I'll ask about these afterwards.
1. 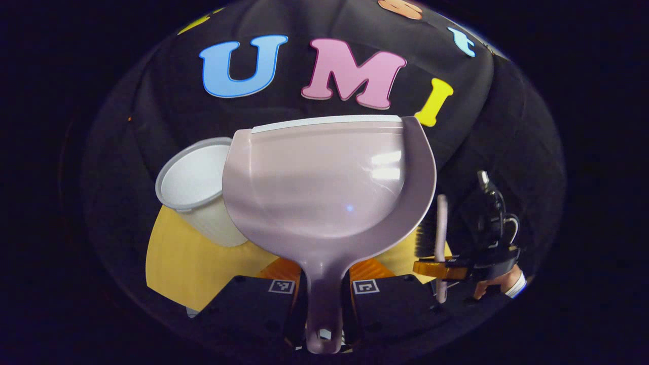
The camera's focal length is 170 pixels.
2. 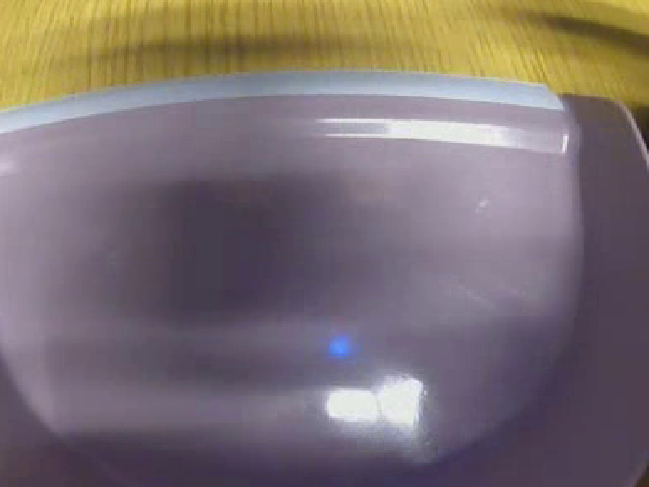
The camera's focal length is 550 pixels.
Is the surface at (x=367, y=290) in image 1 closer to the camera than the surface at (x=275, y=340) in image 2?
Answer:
yes
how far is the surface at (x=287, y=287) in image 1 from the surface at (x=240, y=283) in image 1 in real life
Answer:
about 1 inch
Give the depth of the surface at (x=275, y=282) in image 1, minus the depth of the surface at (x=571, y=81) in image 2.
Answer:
-4 inches
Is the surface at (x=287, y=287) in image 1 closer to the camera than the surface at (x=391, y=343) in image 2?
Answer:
yes
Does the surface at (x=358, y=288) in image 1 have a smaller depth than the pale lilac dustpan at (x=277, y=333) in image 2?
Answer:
yes
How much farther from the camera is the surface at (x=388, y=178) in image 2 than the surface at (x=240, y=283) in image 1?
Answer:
3 inches
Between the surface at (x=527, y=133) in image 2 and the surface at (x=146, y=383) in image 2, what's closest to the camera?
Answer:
the surface at (x=146, y=383) in image 2
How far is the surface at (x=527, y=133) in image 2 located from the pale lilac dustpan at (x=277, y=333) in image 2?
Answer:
about 4 inches
